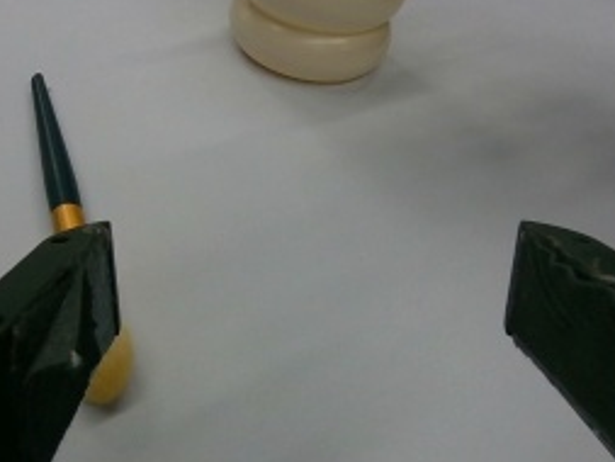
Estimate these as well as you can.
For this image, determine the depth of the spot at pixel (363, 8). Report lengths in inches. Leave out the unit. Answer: 11.2
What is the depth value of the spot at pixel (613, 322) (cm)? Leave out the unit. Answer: 7.8
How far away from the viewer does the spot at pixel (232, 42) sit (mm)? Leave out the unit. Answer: 336
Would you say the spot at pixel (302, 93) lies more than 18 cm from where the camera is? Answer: yes
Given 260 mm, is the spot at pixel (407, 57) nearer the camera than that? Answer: no
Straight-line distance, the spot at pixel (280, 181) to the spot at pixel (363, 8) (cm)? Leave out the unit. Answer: 10.9
